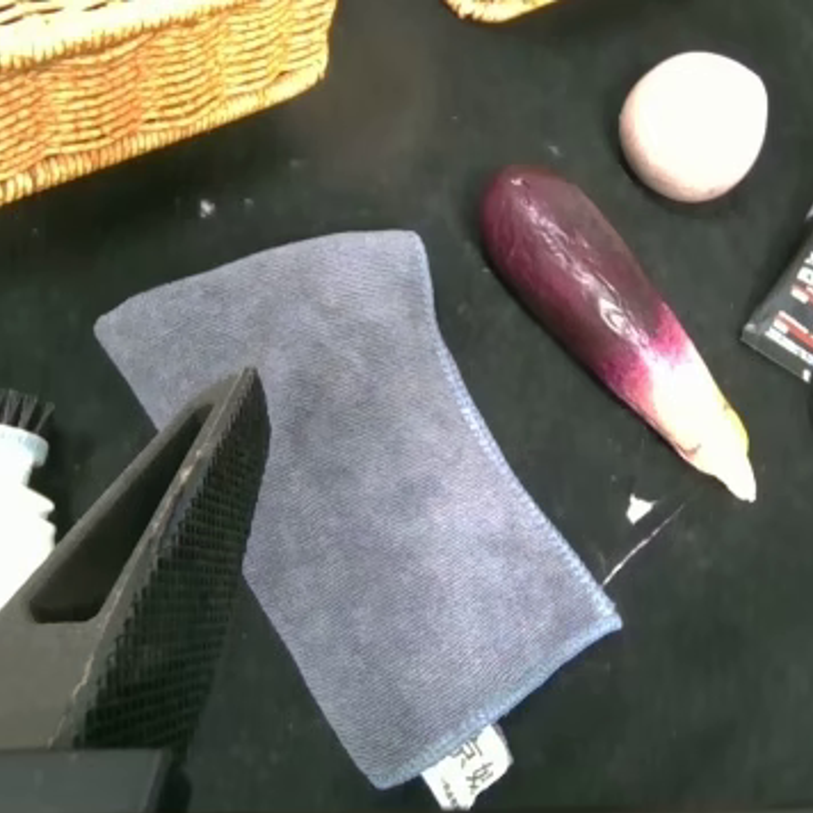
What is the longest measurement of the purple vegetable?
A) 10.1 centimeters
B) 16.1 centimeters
B
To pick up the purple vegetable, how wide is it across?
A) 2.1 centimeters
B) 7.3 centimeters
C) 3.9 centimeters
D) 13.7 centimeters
C
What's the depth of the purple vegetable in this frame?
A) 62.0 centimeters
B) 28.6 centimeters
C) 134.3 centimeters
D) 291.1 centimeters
B
